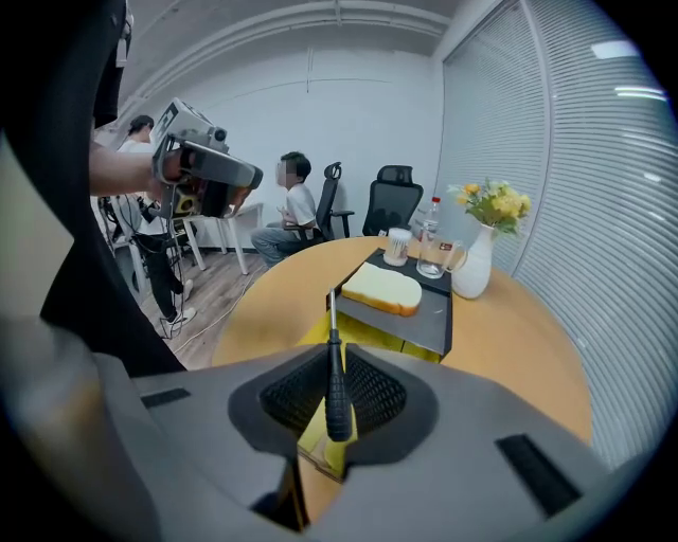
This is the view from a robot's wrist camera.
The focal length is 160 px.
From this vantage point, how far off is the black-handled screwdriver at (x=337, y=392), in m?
approximately 0.09 m

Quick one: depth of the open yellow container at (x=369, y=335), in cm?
approximately 27 cm

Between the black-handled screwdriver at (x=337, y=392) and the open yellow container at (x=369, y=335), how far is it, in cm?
approximately 19 cm

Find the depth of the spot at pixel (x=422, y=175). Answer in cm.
approximately 141 cm

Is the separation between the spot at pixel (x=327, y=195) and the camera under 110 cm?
nope

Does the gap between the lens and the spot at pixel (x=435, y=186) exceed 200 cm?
nope

